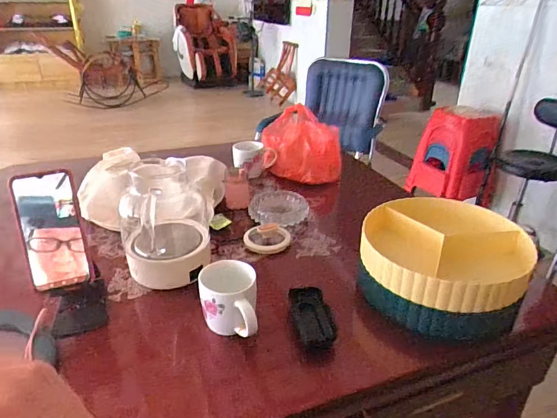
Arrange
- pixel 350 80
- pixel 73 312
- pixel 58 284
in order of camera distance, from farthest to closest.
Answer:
pixel 350 80 > pixel 73 312 > pixel 58 284

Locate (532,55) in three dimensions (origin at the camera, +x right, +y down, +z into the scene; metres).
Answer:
(1.278, -0.771, 2.017)

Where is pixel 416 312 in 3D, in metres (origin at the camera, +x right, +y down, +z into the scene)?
(0.190, 0.143, 0.553)

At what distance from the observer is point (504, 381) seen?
2.304ft

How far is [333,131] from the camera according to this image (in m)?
1.017

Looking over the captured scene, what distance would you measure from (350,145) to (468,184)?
0.894m

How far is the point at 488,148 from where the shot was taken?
226.3 centimetres

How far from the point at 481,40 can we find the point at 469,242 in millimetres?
2035

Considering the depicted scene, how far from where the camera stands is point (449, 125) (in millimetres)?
2219

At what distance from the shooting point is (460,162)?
7.649ft

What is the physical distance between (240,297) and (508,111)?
220.1cm

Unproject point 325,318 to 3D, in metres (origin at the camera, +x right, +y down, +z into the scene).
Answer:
(0.067, 0.156, 0.569)

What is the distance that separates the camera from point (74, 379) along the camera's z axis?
0.693 meters

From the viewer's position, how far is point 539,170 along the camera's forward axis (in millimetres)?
1996

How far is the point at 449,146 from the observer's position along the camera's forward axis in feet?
7.412

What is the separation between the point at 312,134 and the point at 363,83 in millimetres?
1005

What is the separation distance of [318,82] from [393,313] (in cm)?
165.7

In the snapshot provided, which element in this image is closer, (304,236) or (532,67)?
(304,236)

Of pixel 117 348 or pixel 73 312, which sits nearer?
pixel 73 312

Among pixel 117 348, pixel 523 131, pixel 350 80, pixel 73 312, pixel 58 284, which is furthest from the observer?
pixel 523 131

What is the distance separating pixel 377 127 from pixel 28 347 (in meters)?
1.697

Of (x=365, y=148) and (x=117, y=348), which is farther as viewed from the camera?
(x=365, y=148)

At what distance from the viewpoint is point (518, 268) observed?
621 millimetres
